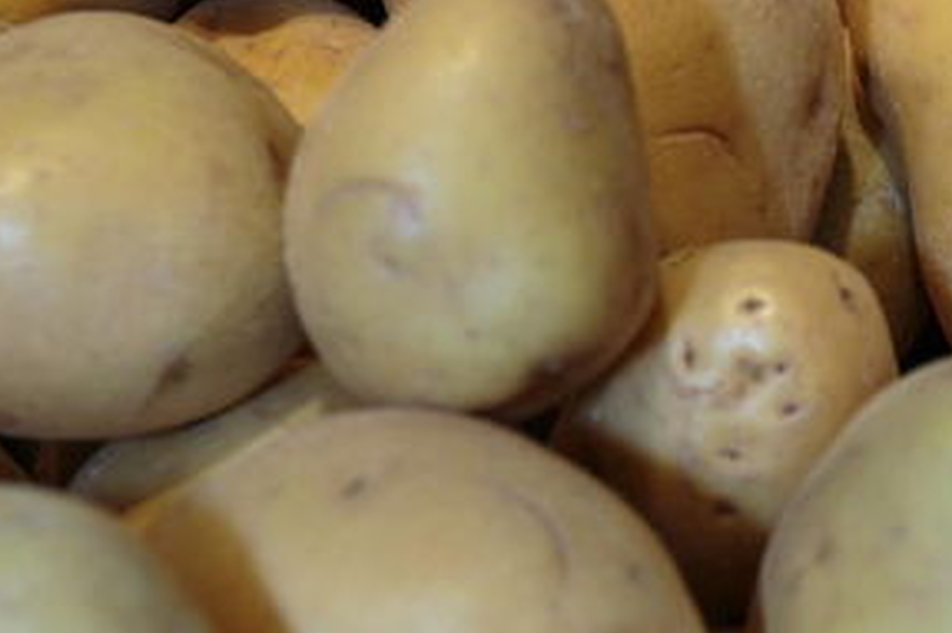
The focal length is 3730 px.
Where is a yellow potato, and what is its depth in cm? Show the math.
Pixel: (426, 555)
Endpoints: (134, 521), (691, 601)
Apparent size = √((691 − 134)² + (601 − 521)²) = 563 px
Actual size ≈ 8.4 cm
Depth = focal length × actual size ÷ apparent size = 3730 × 8.4 ÷ 563 = 55.7 cm
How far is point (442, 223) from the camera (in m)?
0.570
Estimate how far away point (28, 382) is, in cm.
59.3
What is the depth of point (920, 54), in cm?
67.8
